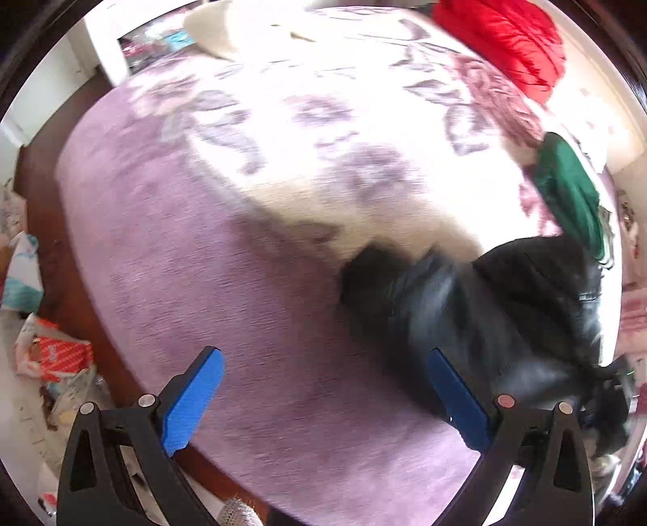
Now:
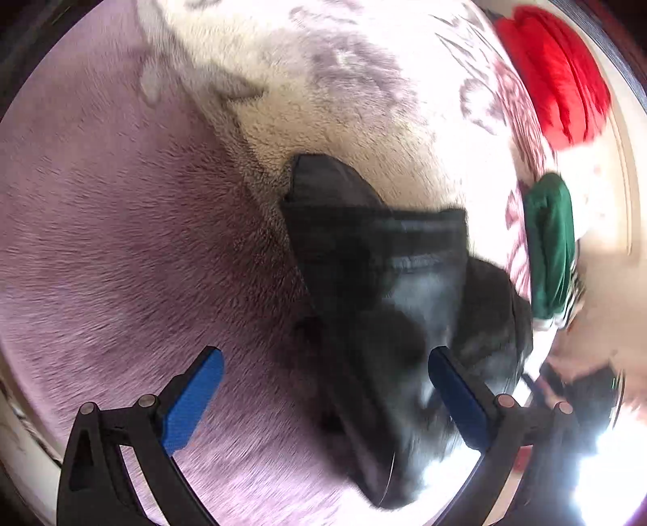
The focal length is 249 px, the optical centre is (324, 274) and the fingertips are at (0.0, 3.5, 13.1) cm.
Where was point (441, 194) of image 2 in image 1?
[464, 233]
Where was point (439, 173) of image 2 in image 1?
[455, 218]
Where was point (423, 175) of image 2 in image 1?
[449, 227]
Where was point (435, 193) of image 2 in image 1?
[457, 235]
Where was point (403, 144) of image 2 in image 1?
[428, 214]
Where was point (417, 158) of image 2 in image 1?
[441, 218]
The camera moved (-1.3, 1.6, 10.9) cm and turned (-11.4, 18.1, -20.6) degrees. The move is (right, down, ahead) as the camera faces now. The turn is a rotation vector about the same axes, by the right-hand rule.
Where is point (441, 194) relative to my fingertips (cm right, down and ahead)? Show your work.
In image 1: (464, 233)
Lens distortion: too large to triangulate
Depth by eye ~ 22.6 cm
Right of the camera ~ 12.0 cm
Down from the camera ~ -8.1 cm
From the fingertips = (right, down, depth) - fingertips = (12.0, -8.1, 22.6) - (0.0, 3.5, 13.1) = (12.0, -11.6, 9.5) cm
Between the fingers? no
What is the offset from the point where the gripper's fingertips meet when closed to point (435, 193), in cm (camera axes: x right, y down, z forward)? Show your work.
In image 1: (457, 235)
Lens distortion: too large to triangulate
Depth by eye ~ 22.2 cm
Right of the camera ~ 11.1 cm
Down from the camera ~ -8.0 cm
From the fingertips = (right, down, depth) - fingertips = (11.1, -8.0, 22.2) - (0.0, 3.5, 13.1) = (11.1, -11.5, 9.1) cm
Between the fingers? no
